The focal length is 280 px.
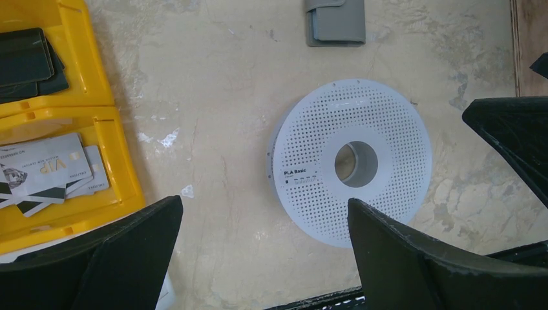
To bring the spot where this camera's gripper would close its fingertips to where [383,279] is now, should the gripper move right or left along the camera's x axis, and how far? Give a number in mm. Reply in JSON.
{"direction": "right", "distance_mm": 45}

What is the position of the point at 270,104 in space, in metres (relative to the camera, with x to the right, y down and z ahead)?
(-0.011, -0.070, 0.371)

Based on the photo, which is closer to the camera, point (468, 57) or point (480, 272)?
point (480, 272)

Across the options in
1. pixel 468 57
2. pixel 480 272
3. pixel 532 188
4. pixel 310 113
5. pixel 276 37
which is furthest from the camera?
pixel 468 57

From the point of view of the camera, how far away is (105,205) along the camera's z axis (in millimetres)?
334

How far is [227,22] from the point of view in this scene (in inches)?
14.05

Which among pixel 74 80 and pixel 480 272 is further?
pixel 74 80

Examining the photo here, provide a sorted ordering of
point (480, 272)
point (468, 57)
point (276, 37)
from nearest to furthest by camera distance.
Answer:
point (480, 272)
point (276, 37)
point (468, 57)

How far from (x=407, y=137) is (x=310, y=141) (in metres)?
0.12

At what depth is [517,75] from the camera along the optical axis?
0.43 m

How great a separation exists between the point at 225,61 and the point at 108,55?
140mm

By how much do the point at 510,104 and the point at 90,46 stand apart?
0.37m

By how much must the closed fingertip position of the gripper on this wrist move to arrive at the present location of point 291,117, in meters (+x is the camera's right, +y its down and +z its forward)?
(0.022, -0.068, 0.160)

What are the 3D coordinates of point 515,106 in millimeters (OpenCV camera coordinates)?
(110, -24, 127)

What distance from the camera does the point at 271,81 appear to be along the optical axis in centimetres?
37.0

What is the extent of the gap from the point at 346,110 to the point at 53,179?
0.35 meters

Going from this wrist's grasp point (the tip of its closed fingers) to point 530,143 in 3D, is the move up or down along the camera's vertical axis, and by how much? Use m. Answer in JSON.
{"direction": "up", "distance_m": 0.031}

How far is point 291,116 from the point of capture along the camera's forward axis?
1.012 feet

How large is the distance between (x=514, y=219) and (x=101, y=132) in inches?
24.08

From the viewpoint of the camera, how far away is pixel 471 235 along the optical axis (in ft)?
1.43

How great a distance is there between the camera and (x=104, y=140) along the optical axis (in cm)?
29.6

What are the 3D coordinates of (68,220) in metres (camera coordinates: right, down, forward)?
(-0.230, 0.069, 0.300)

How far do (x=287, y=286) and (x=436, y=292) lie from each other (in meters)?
0.35

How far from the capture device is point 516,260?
449mm

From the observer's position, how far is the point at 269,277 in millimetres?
382

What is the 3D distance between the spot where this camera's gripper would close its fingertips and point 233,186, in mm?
226

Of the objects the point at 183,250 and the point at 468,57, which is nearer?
the point at 183,250
